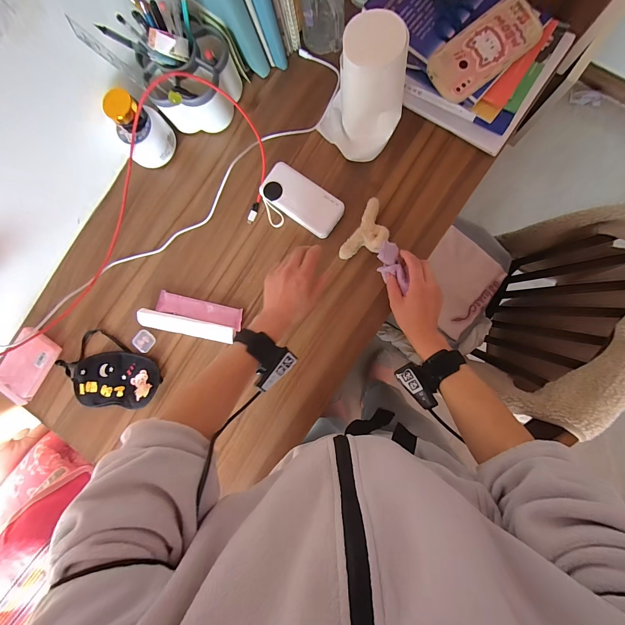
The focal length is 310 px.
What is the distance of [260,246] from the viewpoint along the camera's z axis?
1.840 feet

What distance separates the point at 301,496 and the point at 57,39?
2.108 ft

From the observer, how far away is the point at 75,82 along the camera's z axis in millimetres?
463

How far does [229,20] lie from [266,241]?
13.14 inches

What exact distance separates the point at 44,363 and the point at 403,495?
26.86 inches

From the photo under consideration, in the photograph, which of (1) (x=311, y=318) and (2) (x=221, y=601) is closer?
(2) (x=221, y=601)

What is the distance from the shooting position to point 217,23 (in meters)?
0.485

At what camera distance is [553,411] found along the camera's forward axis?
451 mm

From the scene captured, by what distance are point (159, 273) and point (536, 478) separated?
2.056 ft

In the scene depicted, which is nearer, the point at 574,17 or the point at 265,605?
the point at 265,605

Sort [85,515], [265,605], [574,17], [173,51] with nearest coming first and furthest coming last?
1. [265,605]
2. [85,515]
3. [173,51]
4. [574,17]

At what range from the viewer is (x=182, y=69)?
1.555 ft

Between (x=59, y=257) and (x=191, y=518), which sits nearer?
(x=191, y=518)

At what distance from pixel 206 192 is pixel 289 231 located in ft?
0.592

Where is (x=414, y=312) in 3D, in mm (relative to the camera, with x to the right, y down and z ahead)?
(150, 0, 450)

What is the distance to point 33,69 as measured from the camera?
41.7 centimetres

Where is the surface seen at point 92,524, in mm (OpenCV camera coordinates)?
(-168, 162, 234)

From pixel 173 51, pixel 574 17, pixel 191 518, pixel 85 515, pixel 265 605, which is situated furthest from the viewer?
pixel 574 17

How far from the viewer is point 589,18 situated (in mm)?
483

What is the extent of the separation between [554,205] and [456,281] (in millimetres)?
836

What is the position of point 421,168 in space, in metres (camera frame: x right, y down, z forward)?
(0.190, -0.251, 0.533)

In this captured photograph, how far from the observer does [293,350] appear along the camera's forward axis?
21.11 inches

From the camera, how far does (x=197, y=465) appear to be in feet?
0.972
